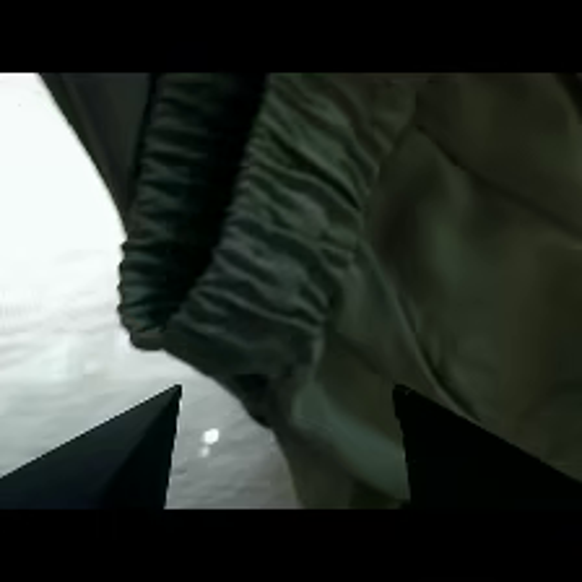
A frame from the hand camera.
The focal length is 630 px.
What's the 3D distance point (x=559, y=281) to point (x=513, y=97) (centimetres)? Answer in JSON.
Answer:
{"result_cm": 7.5}
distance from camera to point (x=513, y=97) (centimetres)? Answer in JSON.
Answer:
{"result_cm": 19.8}
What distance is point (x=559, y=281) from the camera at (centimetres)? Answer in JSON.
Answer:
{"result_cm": 23.4}
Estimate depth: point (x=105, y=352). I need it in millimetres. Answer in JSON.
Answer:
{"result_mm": 188}
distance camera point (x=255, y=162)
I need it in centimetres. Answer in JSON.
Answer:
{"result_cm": 15.6}
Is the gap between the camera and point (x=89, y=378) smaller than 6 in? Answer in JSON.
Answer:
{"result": false}
